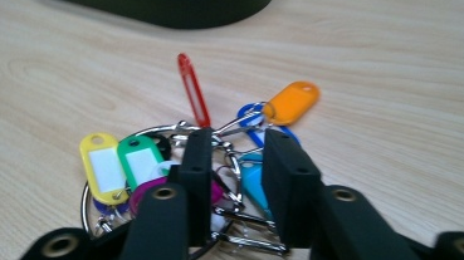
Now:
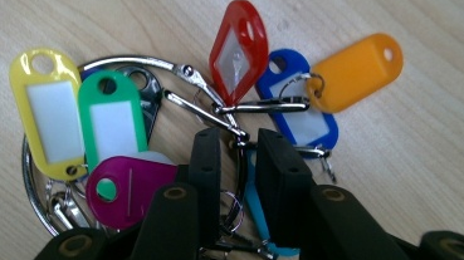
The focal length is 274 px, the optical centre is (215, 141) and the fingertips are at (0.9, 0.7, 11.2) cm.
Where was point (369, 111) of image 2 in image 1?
[314, 119]
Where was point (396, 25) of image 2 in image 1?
[304, 76]
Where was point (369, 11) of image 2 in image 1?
[284, 76]
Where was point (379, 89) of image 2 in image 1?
[313, 105]
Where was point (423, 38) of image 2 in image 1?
[324, 77]
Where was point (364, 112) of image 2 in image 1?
[311, 121]
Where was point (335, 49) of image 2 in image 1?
[273, 96]
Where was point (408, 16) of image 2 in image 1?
[308, 72]
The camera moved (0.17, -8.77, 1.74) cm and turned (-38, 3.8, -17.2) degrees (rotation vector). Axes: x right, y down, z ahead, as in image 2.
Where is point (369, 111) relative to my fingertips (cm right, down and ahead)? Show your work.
Match in image 1: (314, 119)
Lens distortion: small
Corrected for the turn = (314, 119) rotated by (38, -3.8, 17.2) degrees = (354, -60)
Parallax in y = -60 − 111 = -171 px
Pixels from centre = -60 − 141 = -201 px
Depth = (focal length × move down − pixels from centre × move ahead) / parallax = (274 × (-8.77) − (-201) × 1.74) / (-171) = (-2402.98 − (-349.74)) / (-171) = -2053.24 / (-171) = 12.0 cm
Right of the camera = (x − centre x) × depth / focal length = (369 − 215) × 12.0 / 274 = 6.7 cm
Down from the camera = (y − centre y) × depth / focal length = (111 − 141) × 12.0 / 274 = -1.3 cm
Offset = (right, down, depth) − fingertips = (6.7, -1.3, 12.0) − (0.9, 0.7, 11.2) = (5.8, -2.0, 0.8) cm
Would closing now pinch that exact spot? no
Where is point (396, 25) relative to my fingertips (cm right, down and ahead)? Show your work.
Match in image 1: (304, 76)
Lens distortion: small
Corrected for the turn = (304, 76) rotated by (38, -3.8, 17.2) degrees = (378, -138)
Parallax in y = -138 − 25 = -163 px
Pixels from centre = -138 − 141 = -279 px
Depth = (focal length × move down − pixels from centre × move ahead) / parallax = (274 × (-8.77) − (-279) × 1.74) / (-163) = (-2402.98 − (-485.46)) / (-163) = -1917.52 / (-163) = 11.8 cm
Right of the camera = (x − centre x) × depth / focal length = (396 − 215) × 11.8 / 274 = 7.8 cm
Down from the camera = (y − centre y) × depth / focal length = (25 − 141) × 11.8 / 274 = -5.0 cm
Offset = (right, down, depth) − fingertips = (7.8, -5.0, 11.8) − (0.9, 0.7, 11.2) = (6.9, -5.7, 0.6) cm
Would closing now pinch that exact spot? no
